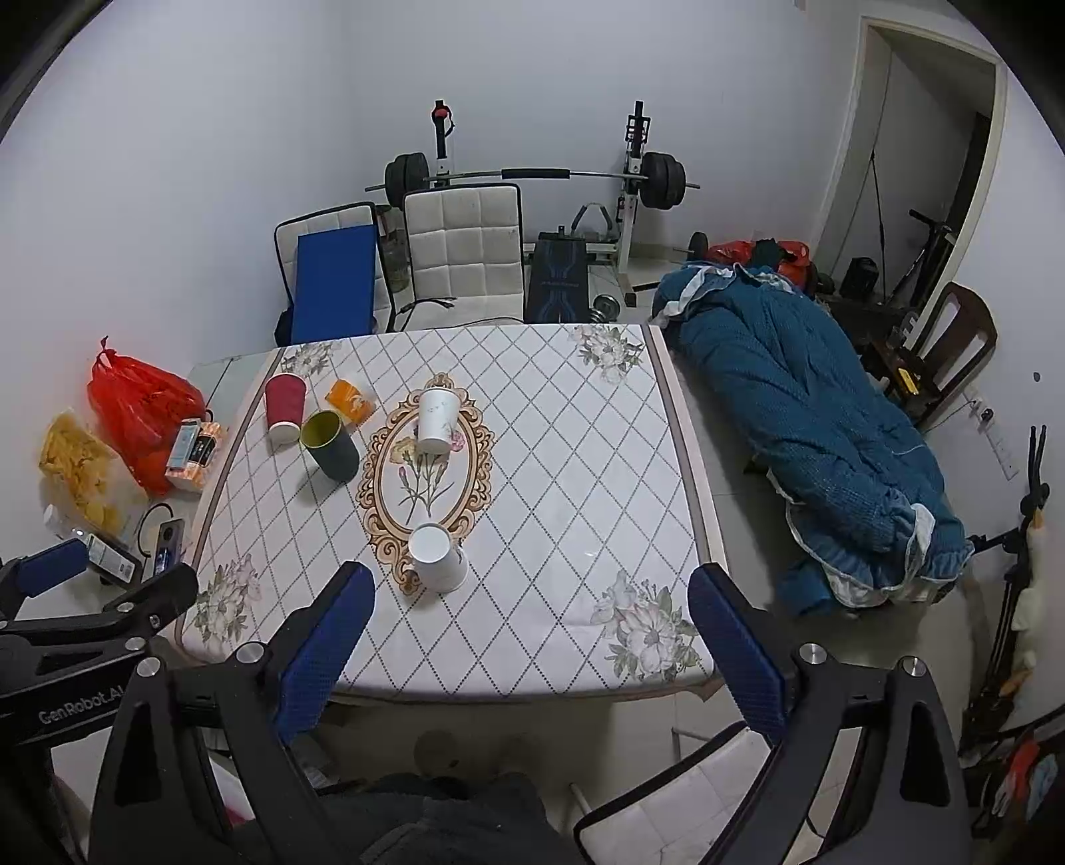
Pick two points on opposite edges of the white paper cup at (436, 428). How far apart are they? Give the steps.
True size ≈ 10.5 cm
Opposite edges: (435, 454), (440, 387)
Apparent size = √((440 - 435)² + (454 - 387)²) = 67 px
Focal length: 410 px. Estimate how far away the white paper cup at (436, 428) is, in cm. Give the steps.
Distance = focal length · true size / apparent size = 410 · 10.5 / 67 = 64.3 cm
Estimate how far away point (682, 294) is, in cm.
161.2
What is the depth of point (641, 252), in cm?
237.3
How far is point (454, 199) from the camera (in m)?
1.148
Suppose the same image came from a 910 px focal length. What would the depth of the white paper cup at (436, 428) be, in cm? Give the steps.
Distance = focal length · true size / apparent size = 910 · 10.5 / 67 = 142.6 cm
